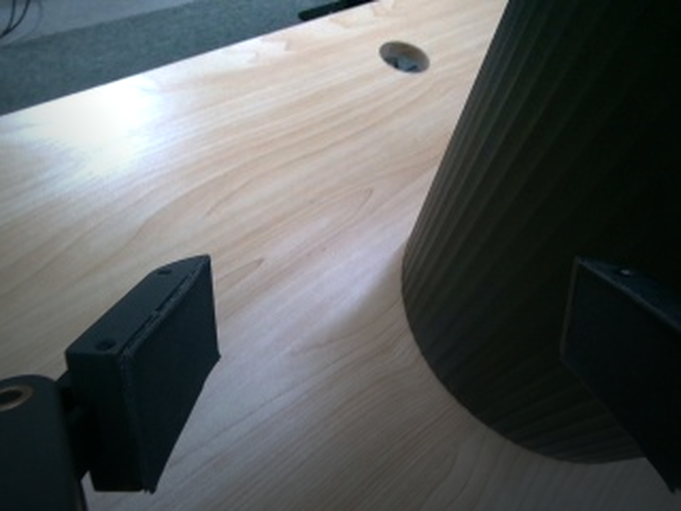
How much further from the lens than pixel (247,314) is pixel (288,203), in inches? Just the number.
2
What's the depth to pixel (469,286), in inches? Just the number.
8
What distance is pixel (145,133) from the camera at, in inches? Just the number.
13
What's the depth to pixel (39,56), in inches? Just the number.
50
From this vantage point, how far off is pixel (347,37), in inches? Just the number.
17
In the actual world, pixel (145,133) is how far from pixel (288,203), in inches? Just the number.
4
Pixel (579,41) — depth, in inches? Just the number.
4
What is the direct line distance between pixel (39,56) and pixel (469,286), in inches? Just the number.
59
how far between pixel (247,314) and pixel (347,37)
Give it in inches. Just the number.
12
